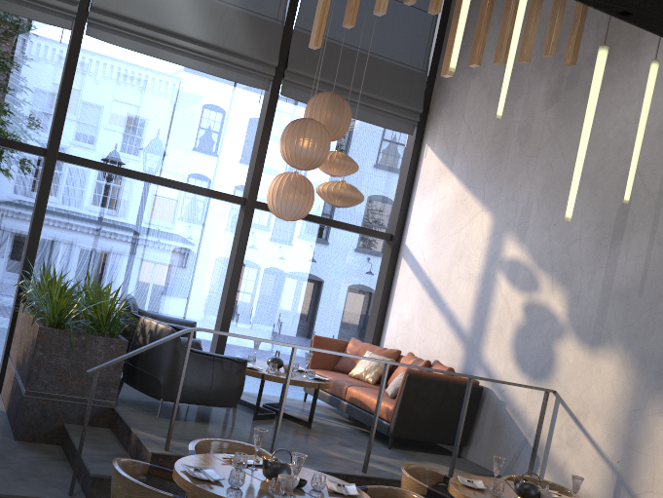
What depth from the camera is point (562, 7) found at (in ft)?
24.1

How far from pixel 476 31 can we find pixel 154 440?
4088 mm

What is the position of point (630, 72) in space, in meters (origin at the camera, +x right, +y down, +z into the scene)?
(2.44, -1.44, 7.09)

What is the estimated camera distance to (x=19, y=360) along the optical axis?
738 cm

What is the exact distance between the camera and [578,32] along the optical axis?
743 centimetres

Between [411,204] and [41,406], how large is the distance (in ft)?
16.0

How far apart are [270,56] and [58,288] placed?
11.4 ft

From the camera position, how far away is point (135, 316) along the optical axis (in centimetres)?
798

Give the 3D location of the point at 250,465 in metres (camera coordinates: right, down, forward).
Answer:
(-0.46, 1.24, 4.92)

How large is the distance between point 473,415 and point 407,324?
180 cm

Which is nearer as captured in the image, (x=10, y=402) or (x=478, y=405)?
(x=10, y=402)

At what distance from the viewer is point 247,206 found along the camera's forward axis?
920 cm

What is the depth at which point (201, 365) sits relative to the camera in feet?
22.5

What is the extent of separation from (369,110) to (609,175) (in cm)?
340

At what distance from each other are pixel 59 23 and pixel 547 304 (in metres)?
5.27

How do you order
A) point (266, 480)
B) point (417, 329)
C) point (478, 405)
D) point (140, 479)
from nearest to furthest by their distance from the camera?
point (266, 480)
point (140, 479)
point (478, 405)
point (417, 329)

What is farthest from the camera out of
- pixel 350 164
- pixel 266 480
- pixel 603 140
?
pixel 350 164

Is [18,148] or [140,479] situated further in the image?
[18,148]

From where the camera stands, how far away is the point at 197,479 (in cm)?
435

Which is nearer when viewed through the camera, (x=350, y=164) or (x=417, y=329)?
(x=350, y=164)

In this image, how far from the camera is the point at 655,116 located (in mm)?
6723

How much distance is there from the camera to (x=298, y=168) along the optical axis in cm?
794

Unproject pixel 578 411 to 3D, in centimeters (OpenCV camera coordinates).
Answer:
(196, 129, 677)
